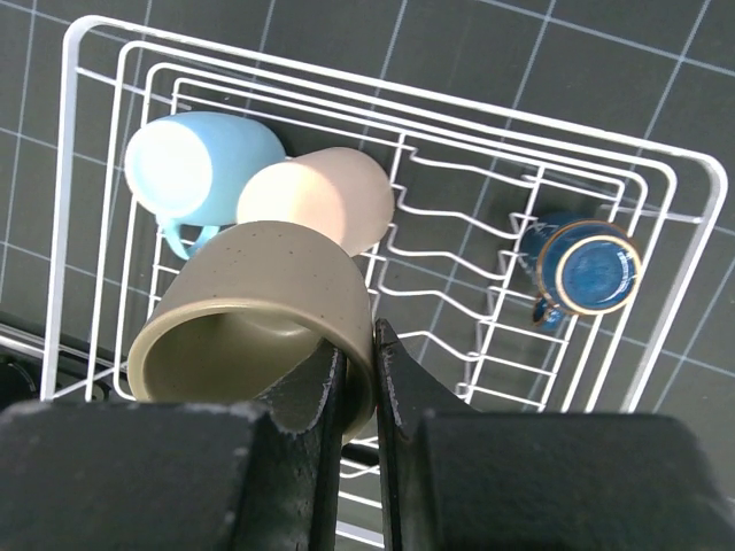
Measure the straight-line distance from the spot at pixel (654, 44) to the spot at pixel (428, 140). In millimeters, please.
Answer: 180 mm
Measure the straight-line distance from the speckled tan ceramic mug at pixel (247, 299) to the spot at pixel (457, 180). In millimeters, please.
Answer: 300 mm
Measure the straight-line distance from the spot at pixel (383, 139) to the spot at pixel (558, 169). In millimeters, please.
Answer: 143 mm
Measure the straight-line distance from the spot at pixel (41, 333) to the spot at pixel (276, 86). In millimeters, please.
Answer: 347 mm
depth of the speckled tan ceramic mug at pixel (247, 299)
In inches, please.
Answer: 4.0 in
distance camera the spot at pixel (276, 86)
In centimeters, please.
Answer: 37.5 cm
